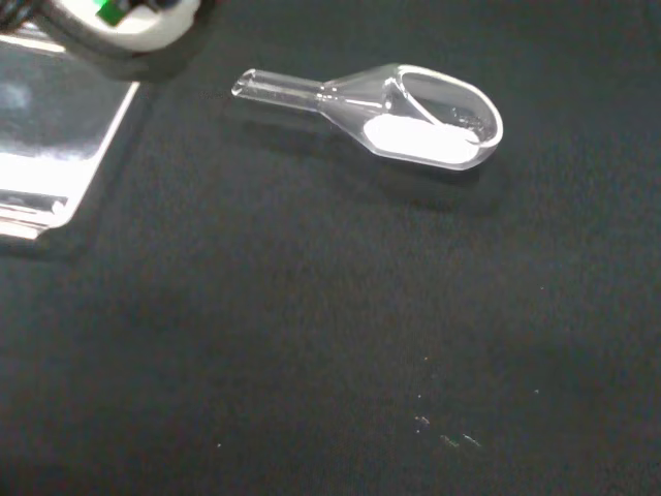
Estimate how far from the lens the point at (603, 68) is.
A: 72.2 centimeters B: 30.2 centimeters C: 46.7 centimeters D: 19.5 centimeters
B: 30.2 centimeters
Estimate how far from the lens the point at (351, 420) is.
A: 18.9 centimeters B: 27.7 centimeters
A: 18.9 centimeters
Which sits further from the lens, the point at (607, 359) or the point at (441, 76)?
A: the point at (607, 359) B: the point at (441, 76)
B: the point at (441, 76)
